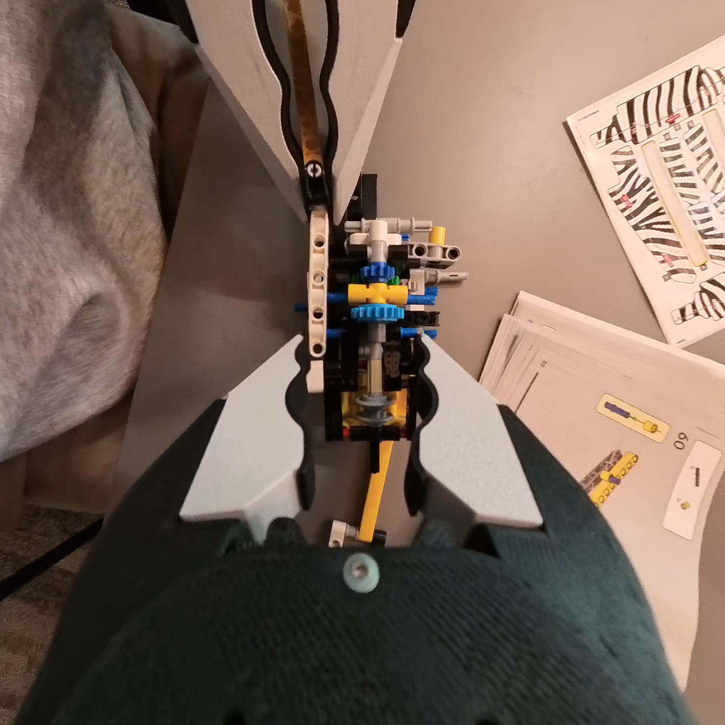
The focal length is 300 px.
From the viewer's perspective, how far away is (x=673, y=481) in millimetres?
174

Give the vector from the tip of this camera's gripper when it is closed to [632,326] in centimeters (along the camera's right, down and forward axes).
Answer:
(15.6, -0.7, 2.3)

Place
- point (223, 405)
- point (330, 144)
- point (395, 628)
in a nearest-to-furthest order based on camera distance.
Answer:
point (395, 628) → point (223, 405) → point (330, 144)

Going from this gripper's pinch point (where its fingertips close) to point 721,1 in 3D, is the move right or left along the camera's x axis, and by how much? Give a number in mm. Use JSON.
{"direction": "right", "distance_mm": 194}

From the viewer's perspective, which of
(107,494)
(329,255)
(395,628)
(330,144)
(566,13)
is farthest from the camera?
(107,494)

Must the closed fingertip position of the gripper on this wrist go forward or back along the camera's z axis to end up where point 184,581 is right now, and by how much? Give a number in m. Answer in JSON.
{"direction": "back", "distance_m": 0.104}

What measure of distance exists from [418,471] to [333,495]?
0.129 meters

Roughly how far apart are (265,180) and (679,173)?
9.23 inches

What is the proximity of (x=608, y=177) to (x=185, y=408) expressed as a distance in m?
0.278

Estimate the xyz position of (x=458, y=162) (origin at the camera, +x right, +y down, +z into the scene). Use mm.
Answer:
(55, -114, 174)

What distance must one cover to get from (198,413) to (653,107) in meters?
0.313

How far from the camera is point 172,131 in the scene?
0.211m

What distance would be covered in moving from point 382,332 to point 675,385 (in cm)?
17.8

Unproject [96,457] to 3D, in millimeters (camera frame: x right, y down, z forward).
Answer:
(-193, 69, 221)

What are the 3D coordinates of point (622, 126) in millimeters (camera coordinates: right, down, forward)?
(145, -131, 170)

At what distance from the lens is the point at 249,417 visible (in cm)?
8.6

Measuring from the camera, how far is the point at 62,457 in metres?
0.220

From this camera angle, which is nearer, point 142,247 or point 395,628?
point 395,628

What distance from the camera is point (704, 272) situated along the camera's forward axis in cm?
17.2

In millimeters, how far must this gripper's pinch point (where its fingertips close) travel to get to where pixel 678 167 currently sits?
201

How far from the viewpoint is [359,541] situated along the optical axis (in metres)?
0.184

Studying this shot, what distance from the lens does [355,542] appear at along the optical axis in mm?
184

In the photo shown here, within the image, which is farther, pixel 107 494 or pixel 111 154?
pixel 107 494

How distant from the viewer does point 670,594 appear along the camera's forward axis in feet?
0.531

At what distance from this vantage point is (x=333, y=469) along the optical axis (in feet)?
0.602

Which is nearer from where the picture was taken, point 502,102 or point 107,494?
point 502,102

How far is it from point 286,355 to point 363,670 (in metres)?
0.089
